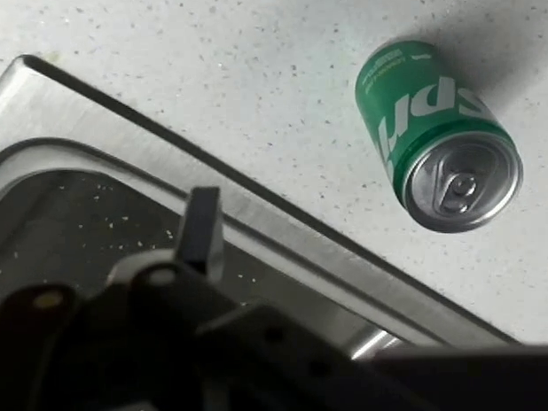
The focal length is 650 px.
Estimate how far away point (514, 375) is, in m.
0.09
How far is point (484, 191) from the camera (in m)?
0.30
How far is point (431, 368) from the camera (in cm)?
9.5
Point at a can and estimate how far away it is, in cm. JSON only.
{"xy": [443, 143], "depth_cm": 28.3}
